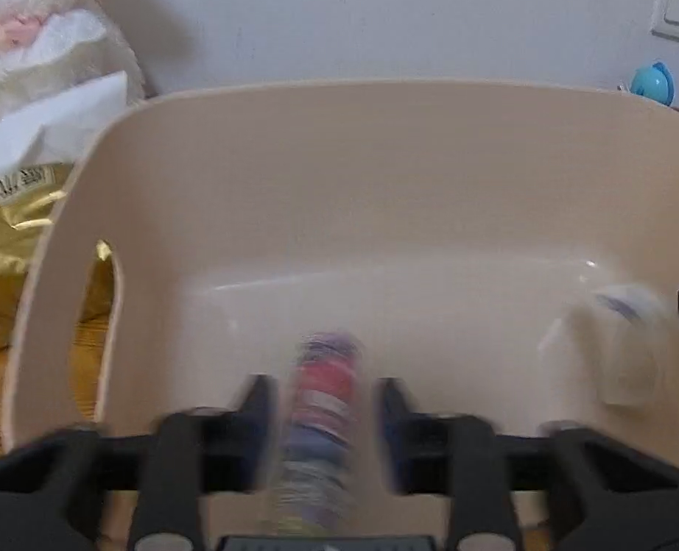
Which sits in front relative to the camera, pixel (632, 518) or pixel (260, 202)?
(A) pixel (260, 202) (B) pixel (632, 518)
=> (B) pixel (632, 518)
Which sits in front relative to the camera, pixel (487, 364) or pixel (294, 68)?
(A) pixel (487, 364) (B) pixel (294, 68)
=> (A) pixel (487, 364)
what is distance of pixel (296, 351) to the camera
(A) 28.2 centimeters (B) 54.1 centimeters (C) 14.7 centimeters
=> (A) 28.2 centimeters
Let me know the depth of pixel (1, 318).
(A) 54.6 centimeters (B) 115.2 centimeters (C) 25.9 centimeters (D) 12.3 centimeters
=> (C) 25.9 centimeters
what is distance of pixel (360, 110) to the camera
(A) 124.7 centimeters (B) 56.7 centimeters (C) 25.8 centimeters
=> (C) 25.8 centimeters
How long would a straight line from pixel (487, 364) to pixel (1, 318) be?
(A) 98.3 centimeters (B) 26.3 centimeters (C) 190.2 centimeters (D) 50.8 centimeters
=> (B) 26.3 centimeters
If I drew a straight line from pixel (632, 518) to pixel (296, 351), how long would it be?
(A) 22.8 centimeters (B) 10.8 centimeters (C) 2.4 centimeters (D) 5.1 centimeters
=> (A) 22.8 centimeters
